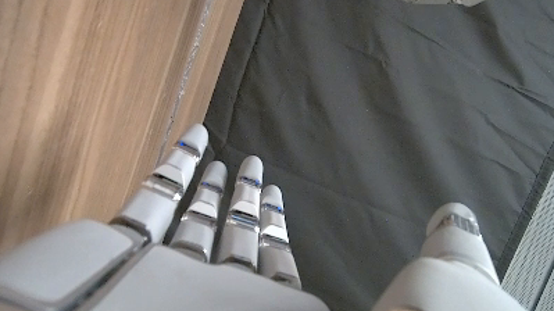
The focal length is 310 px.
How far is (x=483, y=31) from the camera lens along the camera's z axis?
0.761 meters

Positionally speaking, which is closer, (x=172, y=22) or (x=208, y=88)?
(x=172, y=22)

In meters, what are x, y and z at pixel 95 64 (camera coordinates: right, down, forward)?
(-0.118, -0.053, 0.206)

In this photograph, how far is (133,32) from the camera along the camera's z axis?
9.66 inches

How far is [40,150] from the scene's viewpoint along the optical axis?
0.586 ft

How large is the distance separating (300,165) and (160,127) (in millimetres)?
399

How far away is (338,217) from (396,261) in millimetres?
191

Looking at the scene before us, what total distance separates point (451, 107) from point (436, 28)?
17.2cm

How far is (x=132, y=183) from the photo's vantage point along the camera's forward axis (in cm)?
34.6

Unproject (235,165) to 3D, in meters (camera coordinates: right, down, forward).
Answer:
(-0.095, 0.025, 0.706)

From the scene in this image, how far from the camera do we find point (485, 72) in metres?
0.766

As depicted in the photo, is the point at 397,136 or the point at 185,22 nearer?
the point at 185,22

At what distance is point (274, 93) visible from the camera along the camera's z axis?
707 millimetres

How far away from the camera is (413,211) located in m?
0.761

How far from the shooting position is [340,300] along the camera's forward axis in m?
0.757

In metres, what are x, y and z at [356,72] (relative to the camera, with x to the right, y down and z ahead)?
(0.181, -0.170, 0.728)

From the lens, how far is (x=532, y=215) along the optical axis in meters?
0.797

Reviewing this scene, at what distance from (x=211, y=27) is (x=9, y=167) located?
0.364 meters

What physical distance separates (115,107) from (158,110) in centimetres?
10.6

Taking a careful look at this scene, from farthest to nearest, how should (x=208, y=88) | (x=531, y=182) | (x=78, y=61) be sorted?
(x=531, y=182)
(x=208, y=88)
(x=78, y=61)

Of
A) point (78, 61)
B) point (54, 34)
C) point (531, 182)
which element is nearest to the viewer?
point (54, 34)

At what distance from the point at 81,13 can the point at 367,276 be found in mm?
761
